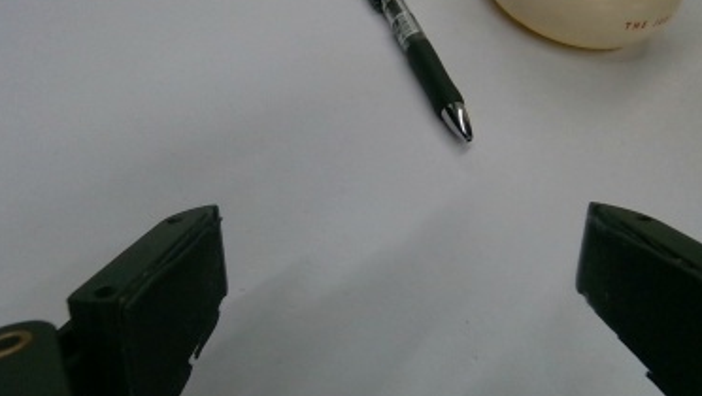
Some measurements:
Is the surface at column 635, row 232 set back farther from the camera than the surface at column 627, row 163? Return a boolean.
False
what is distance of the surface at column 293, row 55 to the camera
It's about 18.2 centimetres away.
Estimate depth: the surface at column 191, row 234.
About 7.7 centimetres from the camera.
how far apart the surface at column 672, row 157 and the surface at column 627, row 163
roughly 2.4 centimetres
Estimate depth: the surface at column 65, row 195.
Roughly 13.5 centimetres from the viewpoint.
